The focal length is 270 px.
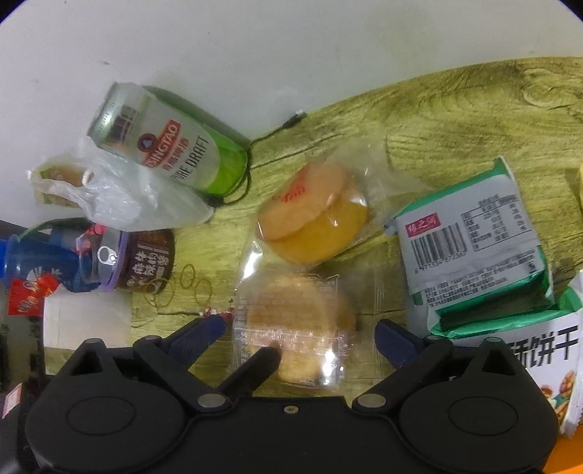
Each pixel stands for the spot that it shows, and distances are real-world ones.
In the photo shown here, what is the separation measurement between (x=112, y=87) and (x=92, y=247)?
11.27 inches

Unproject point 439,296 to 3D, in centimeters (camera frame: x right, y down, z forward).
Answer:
(7.3, 2.0, 12.0)

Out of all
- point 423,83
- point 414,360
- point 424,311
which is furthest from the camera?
point 423,83

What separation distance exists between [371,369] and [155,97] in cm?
26.8

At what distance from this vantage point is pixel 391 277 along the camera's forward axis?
6.71 inches

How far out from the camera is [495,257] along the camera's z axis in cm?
10.6

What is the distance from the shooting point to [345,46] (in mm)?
161

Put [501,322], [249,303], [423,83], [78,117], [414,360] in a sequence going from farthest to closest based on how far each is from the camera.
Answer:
[78,117]
[423,83]
[249,303]
[501,322]
[414,360]

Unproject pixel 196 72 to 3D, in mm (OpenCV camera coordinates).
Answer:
(-81, -155, 182)

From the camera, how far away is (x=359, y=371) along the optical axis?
168 millimetres

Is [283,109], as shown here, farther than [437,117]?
Yes

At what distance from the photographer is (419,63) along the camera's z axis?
16.6 cm

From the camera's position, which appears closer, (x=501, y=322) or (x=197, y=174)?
(x=501, y=322)

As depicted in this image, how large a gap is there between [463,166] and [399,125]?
0.202ft

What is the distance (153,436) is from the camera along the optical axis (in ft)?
0.136

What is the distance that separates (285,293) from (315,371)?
44mm

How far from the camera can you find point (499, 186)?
0.108 m

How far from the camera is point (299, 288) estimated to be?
14.0 centimetres

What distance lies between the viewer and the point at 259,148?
27.2 cm

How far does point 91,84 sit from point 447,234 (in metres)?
0.308

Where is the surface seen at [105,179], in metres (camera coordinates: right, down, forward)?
(-0.185, -0.075, 0.214)

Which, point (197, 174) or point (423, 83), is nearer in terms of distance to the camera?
point (423, 83)
